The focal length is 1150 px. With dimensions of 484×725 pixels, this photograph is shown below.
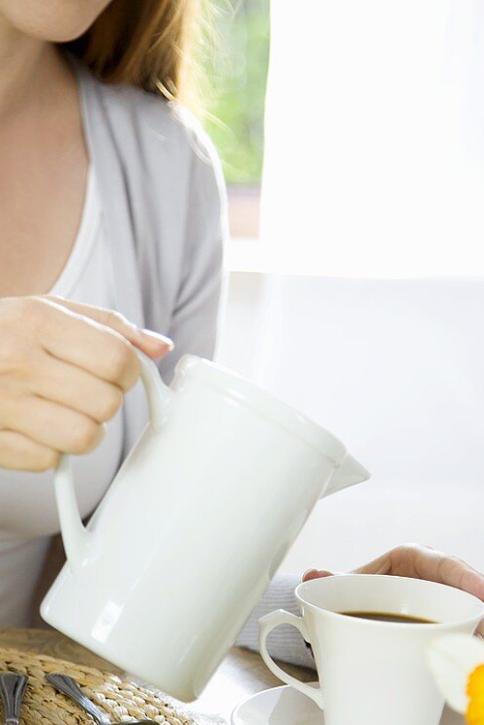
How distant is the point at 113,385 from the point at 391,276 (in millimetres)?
1644

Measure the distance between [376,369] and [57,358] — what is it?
1689mm

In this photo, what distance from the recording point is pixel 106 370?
63 centimetres

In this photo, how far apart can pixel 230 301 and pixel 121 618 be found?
1.91 meters

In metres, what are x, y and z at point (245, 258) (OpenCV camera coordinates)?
(0.01, -0.23, 2.58)

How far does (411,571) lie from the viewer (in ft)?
2.94

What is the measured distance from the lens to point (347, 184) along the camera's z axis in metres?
2.16

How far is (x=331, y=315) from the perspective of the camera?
90.0 inches

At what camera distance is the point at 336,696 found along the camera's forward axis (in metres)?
0.69

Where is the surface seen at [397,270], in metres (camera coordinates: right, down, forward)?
(0.30, -0.18, 2.22)

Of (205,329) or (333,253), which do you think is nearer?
(205,329)

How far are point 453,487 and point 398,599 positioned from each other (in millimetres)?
1521

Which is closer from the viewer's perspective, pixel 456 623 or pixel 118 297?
pixel 456 623

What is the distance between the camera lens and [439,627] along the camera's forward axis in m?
0.65

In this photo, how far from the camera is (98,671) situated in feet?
2.71

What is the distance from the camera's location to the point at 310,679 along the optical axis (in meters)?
0.86

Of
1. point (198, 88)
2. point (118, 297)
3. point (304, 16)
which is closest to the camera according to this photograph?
point (118, 297)

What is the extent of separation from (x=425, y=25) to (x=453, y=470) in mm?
846

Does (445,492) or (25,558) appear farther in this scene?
(445,492)

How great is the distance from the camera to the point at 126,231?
1228 millimetres

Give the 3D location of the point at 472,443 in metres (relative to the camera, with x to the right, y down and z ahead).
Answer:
(0.45, 0.16, 2.23)

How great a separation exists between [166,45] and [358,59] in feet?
2.75

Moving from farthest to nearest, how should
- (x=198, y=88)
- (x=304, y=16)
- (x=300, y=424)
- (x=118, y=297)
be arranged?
(x=304, y=16) > (x=198, y=88) > (x=118, y=297) > (x=300, y=424)
